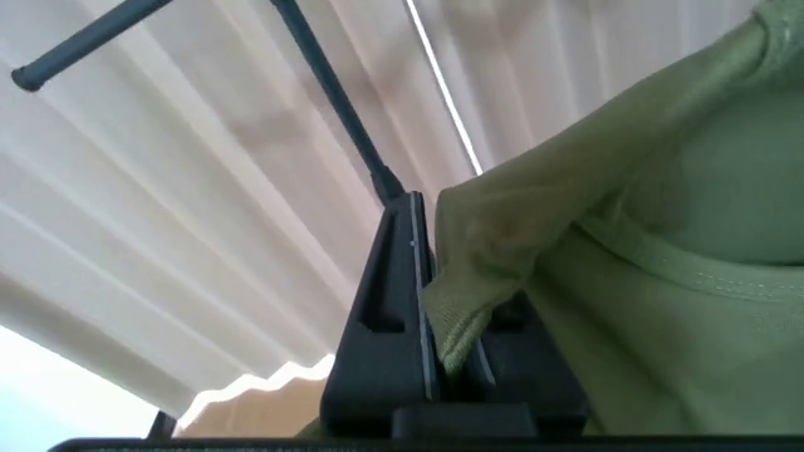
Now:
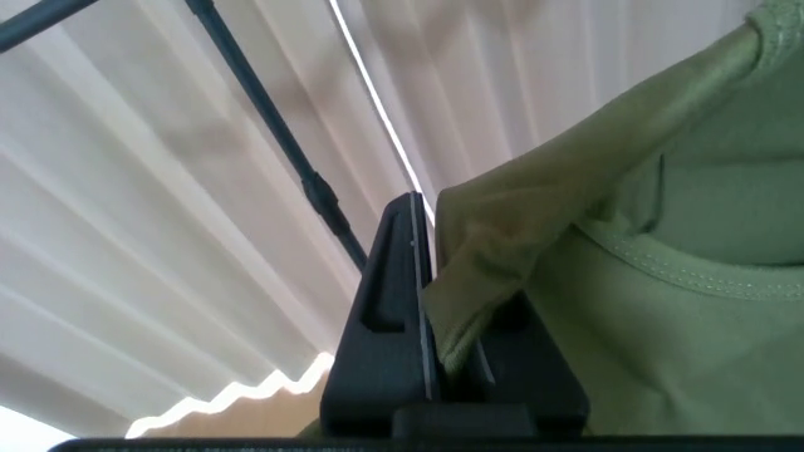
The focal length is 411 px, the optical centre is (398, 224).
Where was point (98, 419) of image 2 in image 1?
[167, 389]
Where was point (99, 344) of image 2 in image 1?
[170, 321]
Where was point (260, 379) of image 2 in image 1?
[314, 361]
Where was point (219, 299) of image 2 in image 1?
[279, 284]
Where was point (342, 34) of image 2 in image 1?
[412, 21]
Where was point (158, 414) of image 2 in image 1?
[220, 389]
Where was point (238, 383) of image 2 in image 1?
[293, 363]
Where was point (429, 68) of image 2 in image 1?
[501, 55]
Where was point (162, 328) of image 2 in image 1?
[226, 309]
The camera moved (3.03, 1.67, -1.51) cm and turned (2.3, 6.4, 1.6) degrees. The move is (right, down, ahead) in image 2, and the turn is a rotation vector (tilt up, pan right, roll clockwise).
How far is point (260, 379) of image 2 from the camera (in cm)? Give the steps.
In image 1: (314, 361)
Lens distortion: small
With the camera's turn undone = (314, 361) rotated by (-2.3, -6.4, -1.6) degrees = (268, 387)
Shift in x = 268 − 260 = 8 px, too small to triangulate
Depth ≈ 119.8 cm
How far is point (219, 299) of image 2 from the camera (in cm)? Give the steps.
In image 1: (279, 284)
Lens distortion: small
With the camera's turn undone = (279, 284) rotated by (-2.3, -6.4, -1.6) degrees = (228, 308)
Shift in x = 228 − 219 = 9 px, too small to triangulate
Depth ≈ 94.7 cm
